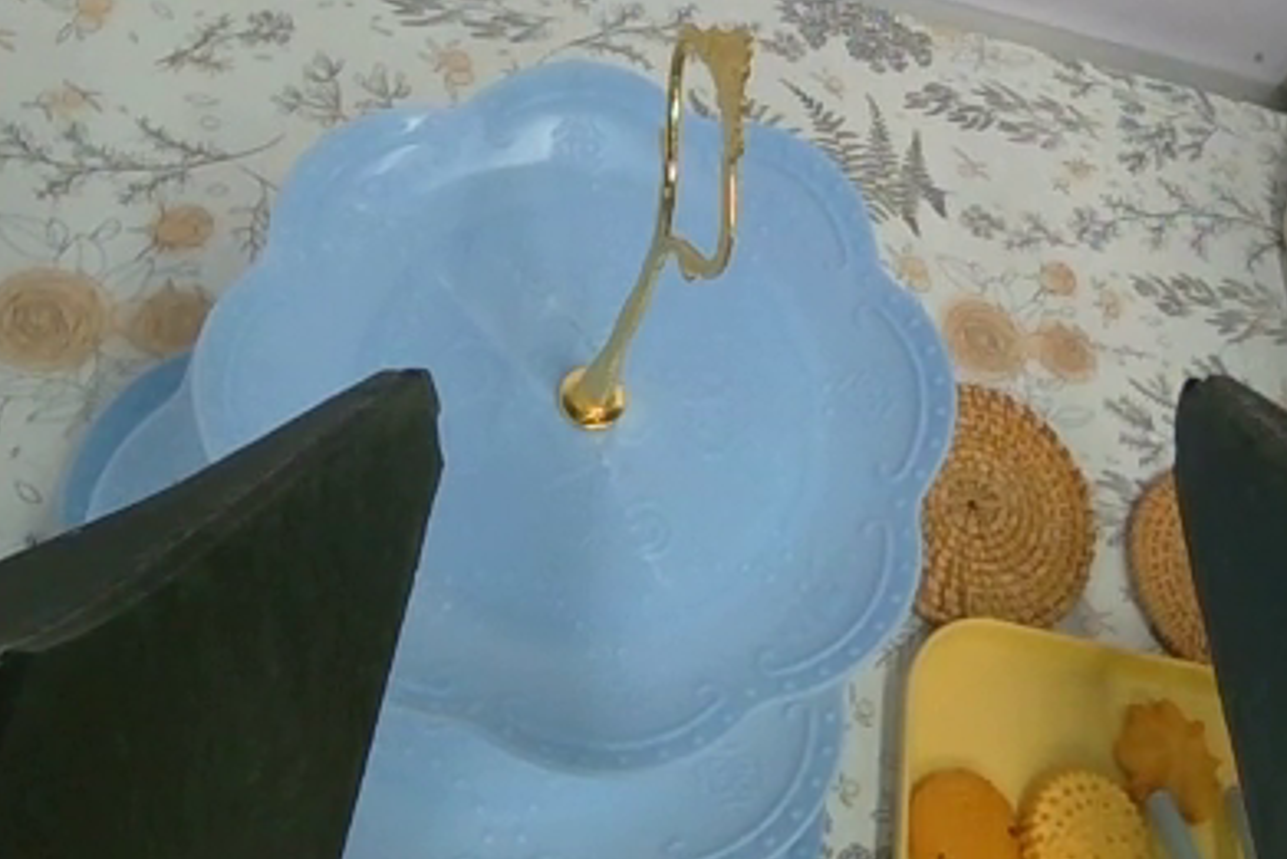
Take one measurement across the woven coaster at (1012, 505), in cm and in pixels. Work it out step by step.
Physical size ≈ 9.2 cm
Opposite edges: (1001, 615), (1016, 398)
Size in pixels = √((1016 − 1001)² + (615 − 398)²) = 218 px
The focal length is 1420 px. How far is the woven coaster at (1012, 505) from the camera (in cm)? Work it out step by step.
Distance = focal length × physical size / size in pixels = 1420 × 9.2 / 218 = 59.9 cm
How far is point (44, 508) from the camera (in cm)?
44.0
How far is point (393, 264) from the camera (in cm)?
30.2
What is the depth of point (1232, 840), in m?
0.53
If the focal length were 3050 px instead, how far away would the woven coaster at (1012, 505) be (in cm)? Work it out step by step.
Distance = focal length × physical size / size in pixels = 3050 × 9.2 / 218 = 128.7 cm
